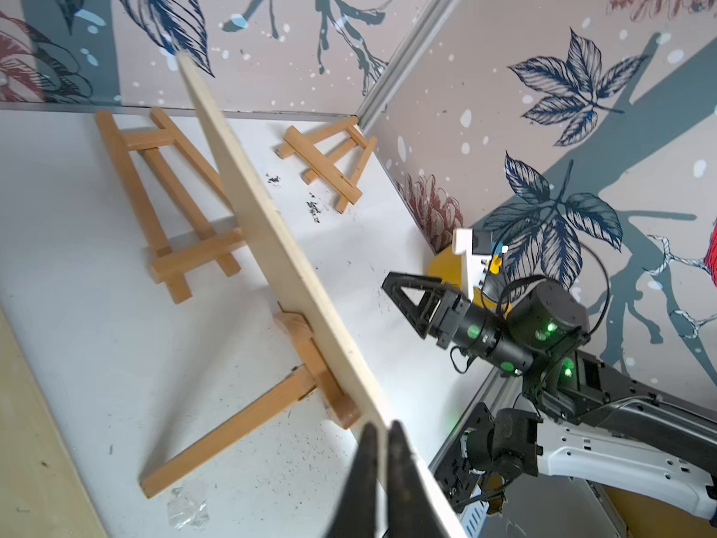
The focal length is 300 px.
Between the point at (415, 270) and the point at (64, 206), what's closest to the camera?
point at (64, 206)
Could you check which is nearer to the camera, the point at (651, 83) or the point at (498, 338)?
point at (498, 338)
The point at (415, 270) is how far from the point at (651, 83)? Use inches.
20.1
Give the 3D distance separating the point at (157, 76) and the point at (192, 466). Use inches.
21.4
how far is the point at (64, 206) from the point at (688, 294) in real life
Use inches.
37.4
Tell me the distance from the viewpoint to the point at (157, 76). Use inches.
20.3
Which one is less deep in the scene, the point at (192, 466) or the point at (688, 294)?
point at (192, 466)
